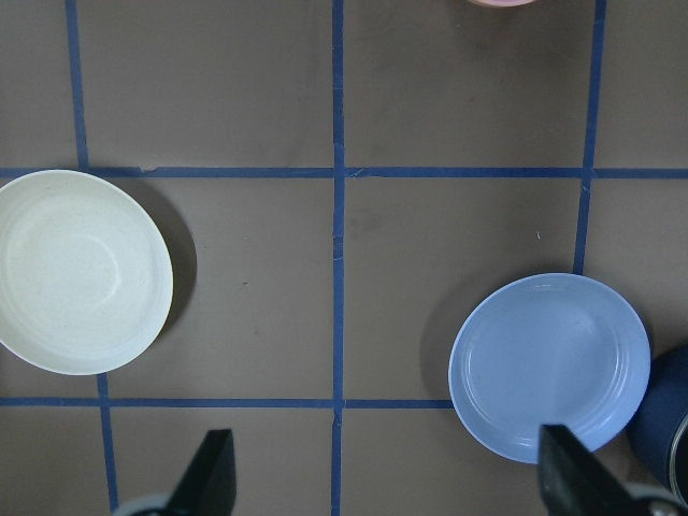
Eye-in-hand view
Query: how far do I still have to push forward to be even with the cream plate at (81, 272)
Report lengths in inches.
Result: 13.3 inches
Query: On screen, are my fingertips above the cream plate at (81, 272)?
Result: No
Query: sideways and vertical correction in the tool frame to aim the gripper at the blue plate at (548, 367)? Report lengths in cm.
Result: 19.4 centimeters to the right, then 9.2 centimeters down
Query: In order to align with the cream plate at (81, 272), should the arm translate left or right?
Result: Left
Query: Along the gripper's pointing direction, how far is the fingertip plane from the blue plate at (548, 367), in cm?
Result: 34.4 centimeters
